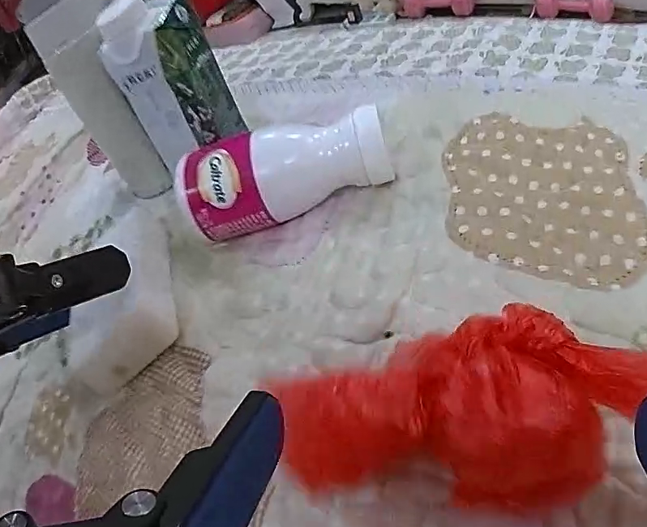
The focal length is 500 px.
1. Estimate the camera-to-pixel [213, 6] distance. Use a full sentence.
From the lens, pixel [213, 6] is about 1843 millimeters away.
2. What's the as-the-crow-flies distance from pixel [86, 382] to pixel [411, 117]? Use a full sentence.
In the real scene, pixel [86, 382] and pixel [411, 117] are separated by 225 millimeters, point to point.
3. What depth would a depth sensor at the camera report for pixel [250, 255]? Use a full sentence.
The camera sees pixel [250, 255] at a depth of 254 millimeters.
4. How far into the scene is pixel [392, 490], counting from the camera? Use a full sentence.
The range from the camera to pixel [392, 490] is 149 millimeters.
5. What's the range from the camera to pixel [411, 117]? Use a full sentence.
In camera coordinates, pixel [411, 117] has a depth of 279 millimeters.
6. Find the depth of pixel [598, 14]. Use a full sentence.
The range from the camera to pixel [598, 14] is 1168 millimeters.
